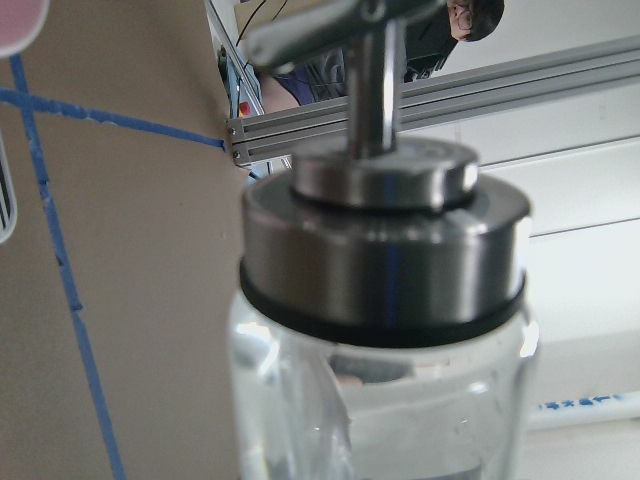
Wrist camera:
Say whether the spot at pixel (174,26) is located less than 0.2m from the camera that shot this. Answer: no
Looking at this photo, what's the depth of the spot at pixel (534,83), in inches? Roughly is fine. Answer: 23in
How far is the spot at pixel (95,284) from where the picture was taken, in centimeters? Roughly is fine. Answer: 31cm
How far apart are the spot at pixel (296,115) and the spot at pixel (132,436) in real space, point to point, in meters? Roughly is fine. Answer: 0.44m
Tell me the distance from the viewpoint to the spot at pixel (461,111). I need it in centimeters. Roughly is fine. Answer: 60cm
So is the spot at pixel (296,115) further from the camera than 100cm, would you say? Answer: no
